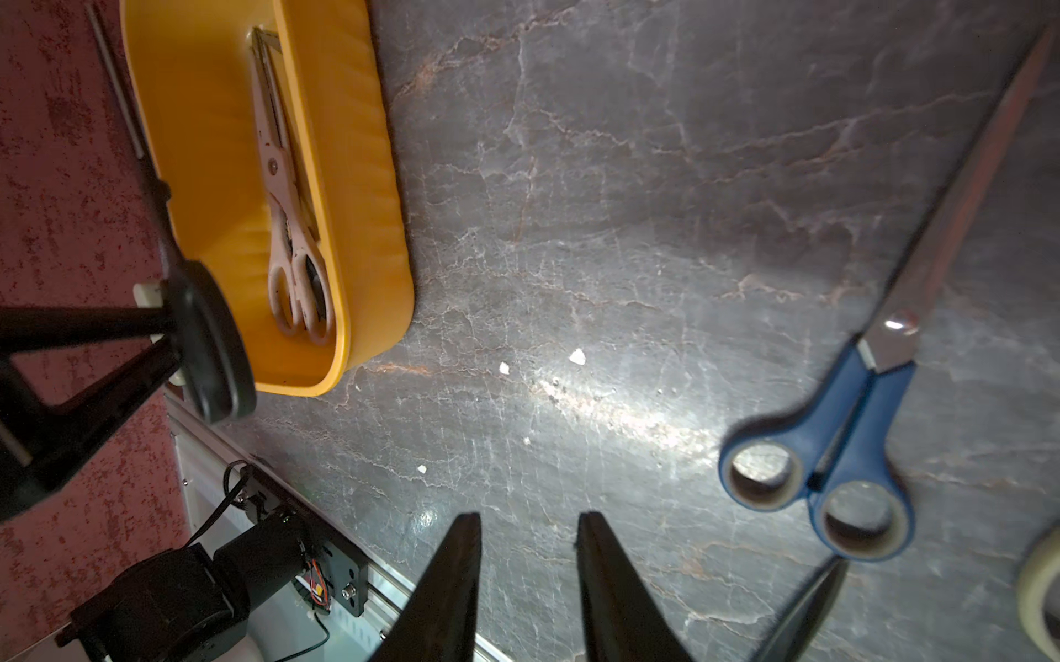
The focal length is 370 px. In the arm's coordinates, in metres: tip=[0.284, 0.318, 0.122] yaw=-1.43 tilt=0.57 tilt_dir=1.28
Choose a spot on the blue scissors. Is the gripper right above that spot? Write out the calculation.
Blue scissors: pixel (863, 389)
Spot straight below the gripper: (635, 388)
Offset right in the image ≈ 0.083 m
Offset up in the image ≈ 0.018 m
Image right, in the arm's axes = (cos(yaw), sin(yaw)) = (cos(-1.43), sin(-1.43)) = (0.140, -0.990)
Image up, in the arm's axes = (-sin(yaw), cos(yaw)) = (0.990, 0.140)
Move = offset right * image right + offset up * image up = 0.083 * (0.140, -0.990) + 0.018 * (0.990, 0.140) = (0.029, -0.080) m
Target = tip + move = (0.284, 0.318) + (0.029, -0.080) = (0.313, 0.238) m
Distance to move = sqrt(0.029^2 + (-0.080)^2) = 0.085 m
Lined up (within 0.02 m)? 0.085 >= 0.02, so no
